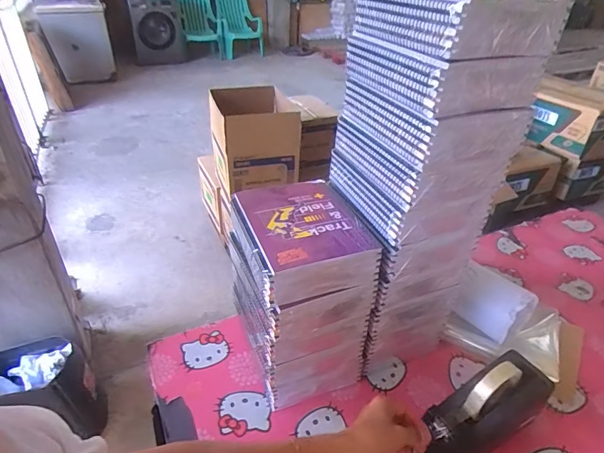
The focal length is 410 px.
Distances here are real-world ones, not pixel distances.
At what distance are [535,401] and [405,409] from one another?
0.617 ft

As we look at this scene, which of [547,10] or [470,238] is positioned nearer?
[547,10]

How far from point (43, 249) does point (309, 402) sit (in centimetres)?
113.6

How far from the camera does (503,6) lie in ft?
1.310

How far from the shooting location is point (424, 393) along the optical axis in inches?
26.70

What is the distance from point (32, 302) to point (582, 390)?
156.3cm

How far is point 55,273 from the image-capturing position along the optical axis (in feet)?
4.769

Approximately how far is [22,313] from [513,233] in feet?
5.175

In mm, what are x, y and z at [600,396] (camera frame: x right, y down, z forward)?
(504, 287, 685)

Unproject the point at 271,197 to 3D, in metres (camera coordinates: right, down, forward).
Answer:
(-0.047, -0.045, 0.628)

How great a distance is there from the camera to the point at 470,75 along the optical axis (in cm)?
43.4

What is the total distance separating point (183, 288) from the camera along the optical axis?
7.242 feet

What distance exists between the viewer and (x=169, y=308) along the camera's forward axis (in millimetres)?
2079

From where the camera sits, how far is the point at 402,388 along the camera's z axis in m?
0.682

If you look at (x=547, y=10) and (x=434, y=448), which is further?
(x=434, y=448)

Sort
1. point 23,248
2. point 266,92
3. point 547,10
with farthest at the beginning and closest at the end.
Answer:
point 266,92 > point 23,248 > point 547,10

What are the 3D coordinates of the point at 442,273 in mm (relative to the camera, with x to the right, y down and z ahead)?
(214, 72, 617)

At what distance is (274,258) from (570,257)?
0.880 m

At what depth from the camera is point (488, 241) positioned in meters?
1.060

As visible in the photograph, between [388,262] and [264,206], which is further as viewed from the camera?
[264,206]

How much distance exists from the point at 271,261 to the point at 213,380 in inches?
12.29

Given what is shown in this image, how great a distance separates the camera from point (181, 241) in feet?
8.334

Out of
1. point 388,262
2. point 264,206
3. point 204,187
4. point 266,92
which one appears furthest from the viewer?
point 204,187
